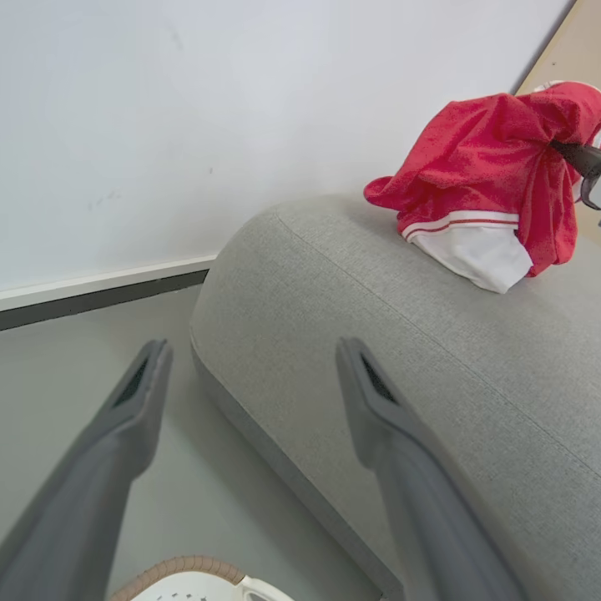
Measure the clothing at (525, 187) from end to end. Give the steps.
Actual size ≈ 19.7 cm
Edge pixels: (444, 108), (575, 237)
Size in pixels = √((575 - 444)² + (237 - 108)²) = 184 px
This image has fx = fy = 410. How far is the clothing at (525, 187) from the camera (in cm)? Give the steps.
Distance from the camera = focal length × actual size / size in pixels = 410 × 19.7 / 184 = 43.9 cm
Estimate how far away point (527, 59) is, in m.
1.349
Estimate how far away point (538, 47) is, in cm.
135.1
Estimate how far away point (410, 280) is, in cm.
42.1
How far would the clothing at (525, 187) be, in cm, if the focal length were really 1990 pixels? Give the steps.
Distance from the camera = focal length × actual size / size in pixels = 1990 × 19.7 / 184 = 213.1 cm
